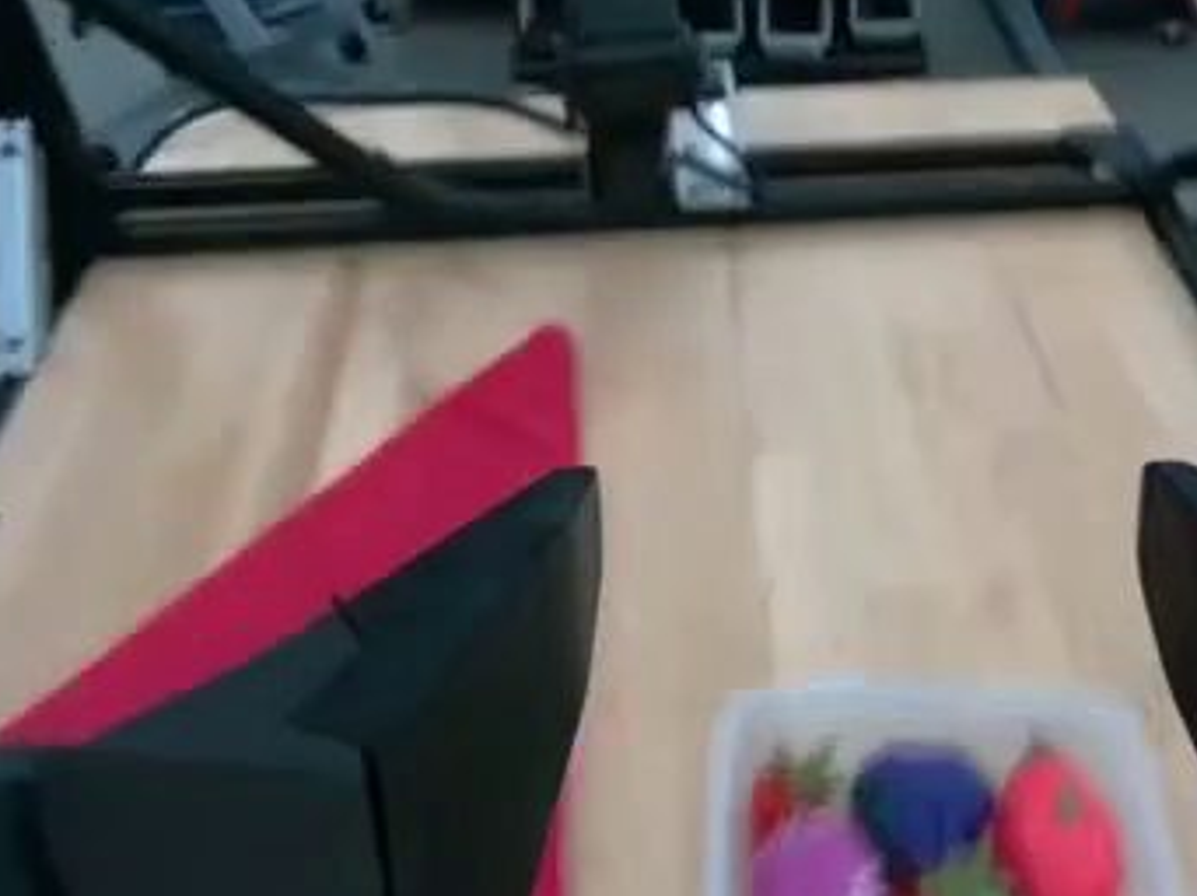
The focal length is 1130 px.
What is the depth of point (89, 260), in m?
0.744
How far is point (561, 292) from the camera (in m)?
0.731
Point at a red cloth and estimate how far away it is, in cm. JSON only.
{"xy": [491, 435], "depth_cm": 62.7}
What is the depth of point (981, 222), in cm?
79.6
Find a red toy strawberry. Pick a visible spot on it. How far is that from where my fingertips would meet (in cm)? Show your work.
Where the fingertips would meet: pixel (867, 511), depth: about 10.9 cm
Red toy strawberry: pixel (1058, 848), depth: about 42.0 cm
Forward = object depth - fingertip depth = 42.0 - 10.9 = 31.1 cm
Right of the fingertips: about 10.2 cm
Down from the fingertips: about 18.0 cm
Straight-line distance = sqrt(forward^2 + right^2 + down^2) = sqrt(31.1^2 + 10.2^2 + 18.0^2) = 37.4 cm
